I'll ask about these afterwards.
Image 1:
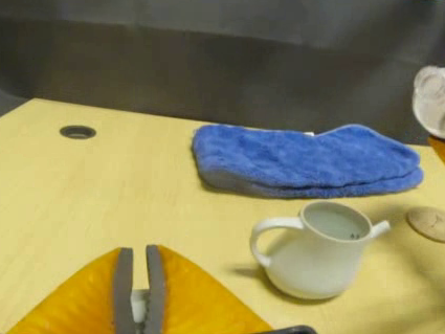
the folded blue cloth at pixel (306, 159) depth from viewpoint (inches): 17.9
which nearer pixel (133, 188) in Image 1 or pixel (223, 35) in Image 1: pixel (133, 188) in Image 1
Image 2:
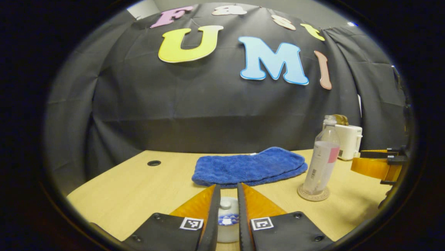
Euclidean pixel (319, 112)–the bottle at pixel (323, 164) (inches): 20.7
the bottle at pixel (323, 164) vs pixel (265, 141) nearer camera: bottle at pixel (323, 164)
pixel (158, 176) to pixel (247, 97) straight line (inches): 19.9
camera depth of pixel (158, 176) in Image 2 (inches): 12.7
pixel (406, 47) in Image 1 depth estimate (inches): 24.9
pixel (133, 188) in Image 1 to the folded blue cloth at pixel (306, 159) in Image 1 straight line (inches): 9.3
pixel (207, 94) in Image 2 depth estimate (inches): 21.1
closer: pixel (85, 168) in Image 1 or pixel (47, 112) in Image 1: pixel (85, 168) in Image 1
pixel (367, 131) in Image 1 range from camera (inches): 22.9
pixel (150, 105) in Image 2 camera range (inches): 20.3
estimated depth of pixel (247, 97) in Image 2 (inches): 21.4
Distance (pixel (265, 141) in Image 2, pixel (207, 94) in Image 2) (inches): 14.7
